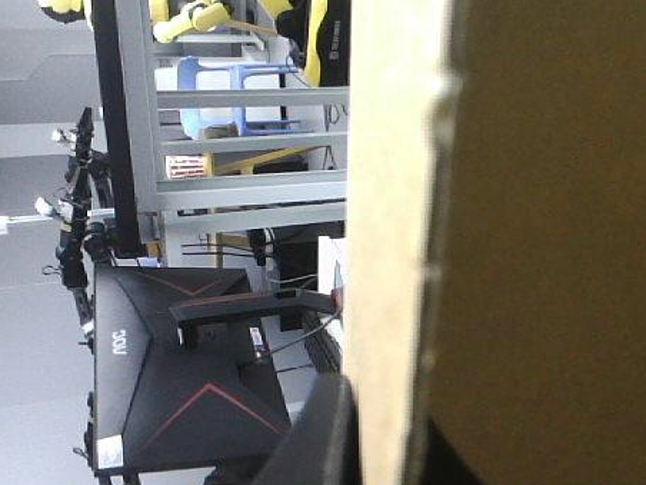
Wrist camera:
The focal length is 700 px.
- For this image, determine the depth of point [112, 439].
- 4.4 ft.
- Pick the nearer of point [303, 179] and point [59, 59].
- Point [303, 179].
- Find out if point [26, 418] is farther than 7.6 ft from the camera
Yes or no?
- Yes.
- whats closer to the camera point [200, 315] or point [10, 26]
- Point [200, 315].
- Tell me the distance from the camera to point [380, 479].
- 0.3 ft.
